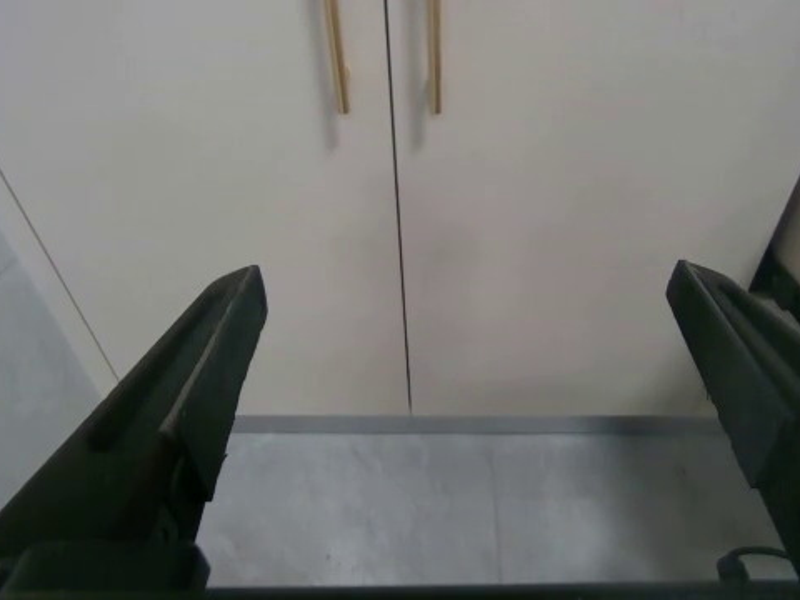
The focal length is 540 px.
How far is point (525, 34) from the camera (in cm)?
47.2
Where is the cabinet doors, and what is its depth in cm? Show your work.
Position in the image: (565, 200)
Edge pixels: (400, 207), (782, 207)
Apparent size = 782 - 400 = 382 px
Physical size ≈ 41.8 cm
Depth = focal length * physical size / apparent size = 540 * 41.8 / 382 = 59.1 cm
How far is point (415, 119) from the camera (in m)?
0.52
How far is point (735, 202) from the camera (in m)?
0.58
